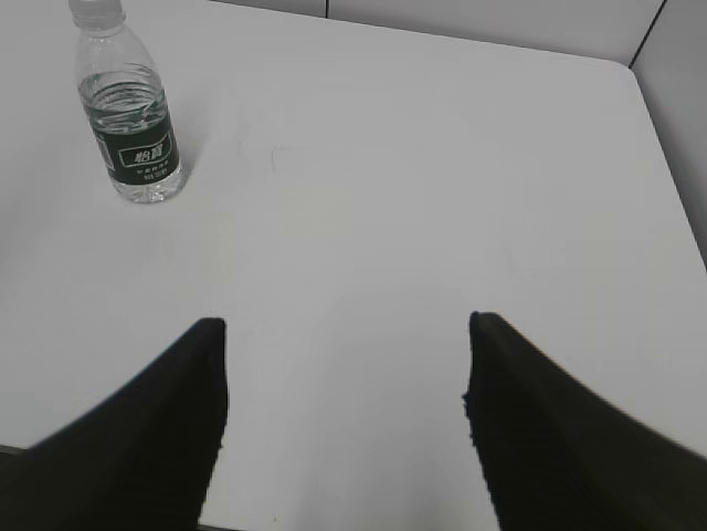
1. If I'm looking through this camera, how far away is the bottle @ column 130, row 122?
~39.1 centimetres
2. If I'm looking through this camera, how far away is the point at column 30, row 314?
~38.5 centimetres
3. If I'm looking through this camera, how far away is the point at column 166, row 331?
~38.8 centimetres
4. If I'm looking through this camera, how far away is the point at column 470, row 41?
~69.2 centimetres
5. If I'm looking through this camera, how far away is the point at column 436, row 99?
~60.5 centimetres
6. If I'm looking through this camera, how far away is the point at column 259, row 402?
~36.2 centimetres
